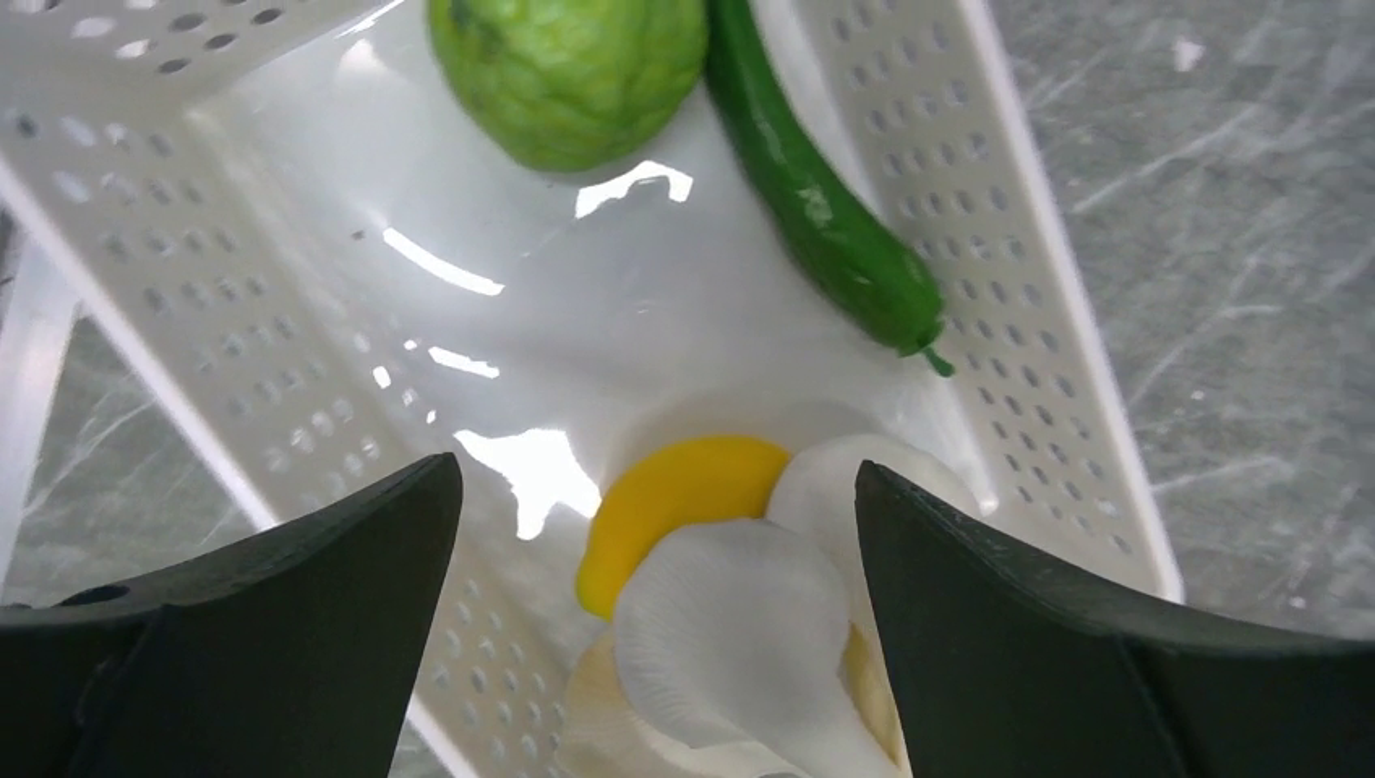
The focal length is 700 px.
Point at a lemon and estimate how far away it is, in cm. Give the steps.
Location: (704, 482)
Edge pixels: (577, 572), (767, 442)
Size in the image = sqrt((767 - 577)**2 + (572 - 442)**2) = 230 px
Physical size ~ 7.3 cm
Depth = focal length * physical size / size in the image = 700 * 7.3 / 230 = 22.2 cm
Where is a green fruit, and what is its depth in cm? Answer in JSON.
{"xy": [569, 72], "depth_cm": 16.6}
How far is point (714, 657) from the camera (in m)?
0.176
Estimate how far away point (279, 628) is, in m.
0.083
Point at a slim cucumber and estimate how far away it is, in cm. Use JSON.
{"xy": [866, 271], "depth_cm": 22.5}
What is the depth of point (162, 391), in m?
0.153
